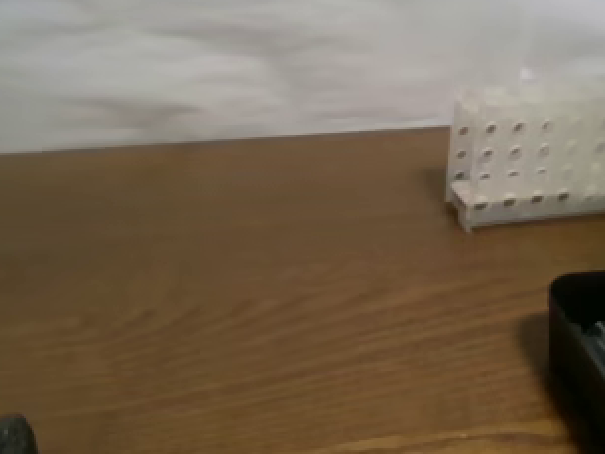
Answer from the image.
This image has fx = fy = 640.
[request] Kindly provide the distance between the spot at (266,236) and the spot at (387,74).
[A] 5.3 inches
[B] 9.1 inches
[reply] B
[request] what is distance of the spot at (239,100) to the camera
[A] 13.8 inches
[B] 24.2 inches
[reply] B
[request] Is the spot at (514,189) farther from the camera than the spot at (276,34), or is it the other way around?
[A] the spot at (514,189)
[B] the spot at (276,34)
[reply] B
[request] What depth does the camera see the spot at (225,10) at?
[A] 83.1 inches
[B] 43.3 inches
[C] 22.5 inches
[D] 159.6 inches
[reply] C
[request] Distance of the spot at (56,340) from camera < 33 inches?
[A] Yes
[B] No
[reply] A
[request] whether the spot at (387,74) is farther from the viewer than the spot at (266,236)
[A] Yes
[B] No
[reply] A
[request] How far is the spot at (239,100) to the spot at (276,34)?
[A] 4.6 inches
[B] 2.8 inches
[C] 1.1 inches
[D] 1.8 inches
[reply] B
